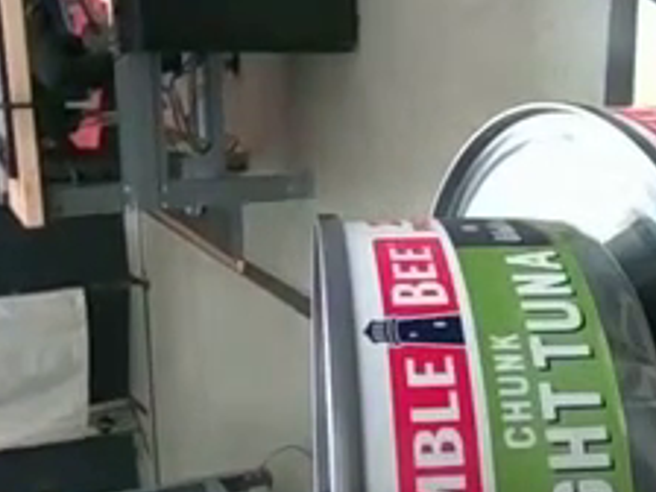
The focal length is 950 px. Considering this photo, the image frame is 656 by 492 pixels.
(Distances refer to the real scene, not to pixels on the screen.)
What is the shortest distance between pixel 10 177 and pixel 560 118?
2652 millimetres

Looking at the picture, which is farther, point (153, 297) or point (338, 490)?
point (153, 297)

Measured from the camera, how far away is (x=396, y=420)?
89mm

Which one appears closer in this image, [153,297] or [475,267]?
[475,267]

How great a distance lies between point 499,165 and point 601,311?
60 mm

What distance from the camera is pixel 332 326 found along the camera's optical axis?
97 millimetres

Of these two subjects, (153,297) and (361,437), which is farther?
(153,297)

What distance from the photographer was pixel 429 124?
7.303ft

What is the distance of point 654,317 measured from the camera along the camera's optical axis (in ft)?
0.393

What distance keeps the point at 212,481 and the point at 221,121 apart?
1.330m

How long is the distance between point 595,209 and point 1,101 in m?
2.604

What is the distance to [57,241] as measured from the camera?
4.672m

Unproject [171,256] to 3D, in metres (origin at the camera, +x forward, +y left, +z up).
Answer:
(4.503, 0.707, -0.061)

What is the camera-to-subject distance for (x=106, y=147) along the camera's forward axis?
10.545 feet

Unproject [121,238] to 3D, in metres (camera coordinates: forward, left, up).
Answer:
(4.884, 1.008, 0.020)

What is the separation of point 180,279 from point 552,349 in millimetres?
4345

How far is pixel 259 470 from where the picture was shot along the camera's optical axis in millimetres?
3630

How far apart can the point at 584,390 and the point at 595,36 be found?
5.534ft

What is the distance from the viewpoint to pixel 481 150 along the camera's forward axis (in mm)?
161

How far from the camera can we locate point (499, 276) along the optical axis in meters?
0.101

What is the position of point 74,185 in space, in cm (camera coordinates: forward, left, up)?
(272.6, 68.5, 15.5)
